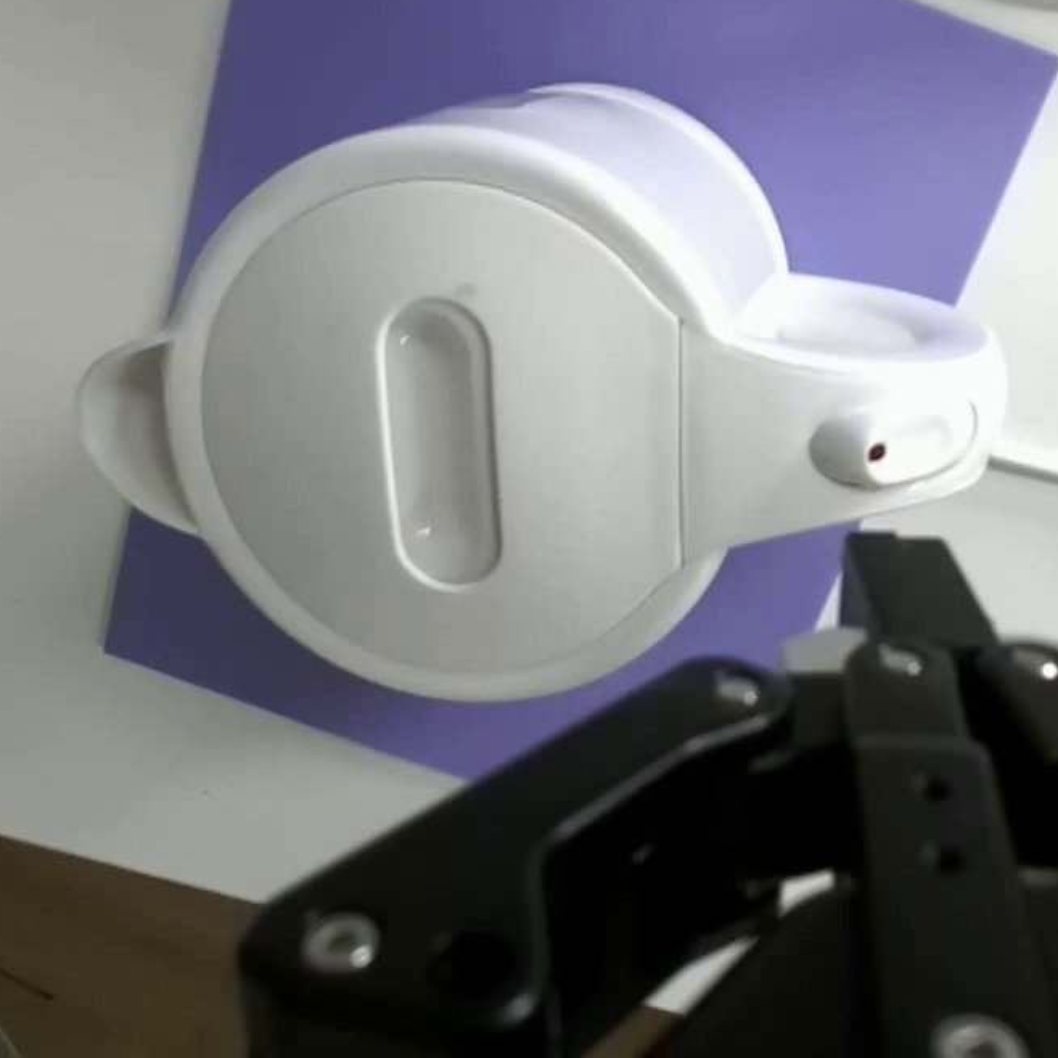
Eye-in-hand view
The purple sheet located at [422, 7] is how far from the camera? Answer in cm. Answer in a sentence. -> Measured from the camera, the purple sheet is 38.4cm away.
From this photo, how wide is the small white button? Answer in cm. Answer in a sentence. -> The width across the small white button works out to 1.7cm.
